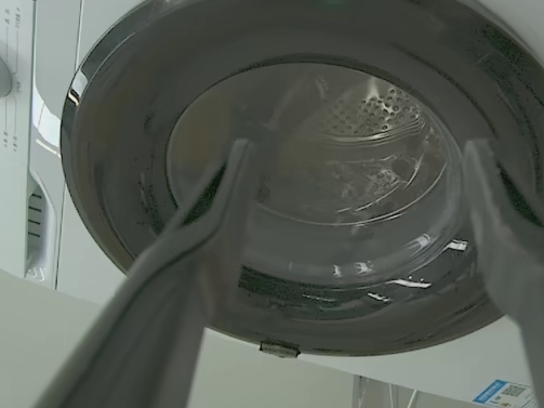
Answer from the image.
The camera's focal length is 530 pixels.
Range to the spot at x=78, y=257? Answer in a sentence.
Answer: I'd estimate 27 in.
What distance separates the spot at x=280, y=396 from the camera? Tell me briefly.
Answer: Looks like 59 in.
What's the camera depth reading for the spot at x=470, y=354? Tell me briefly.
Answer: Approximately 28 in.
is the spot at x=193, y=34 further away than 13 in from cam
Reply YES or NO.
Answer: YES
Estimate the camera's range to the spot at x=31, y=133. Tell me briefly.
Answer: About 22 in.
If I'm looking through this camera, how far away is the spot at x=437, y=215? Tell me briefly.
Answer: Somewhere near 23 in.
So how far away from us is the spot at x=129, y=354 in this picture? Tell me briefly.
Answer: Looks like 3 in.
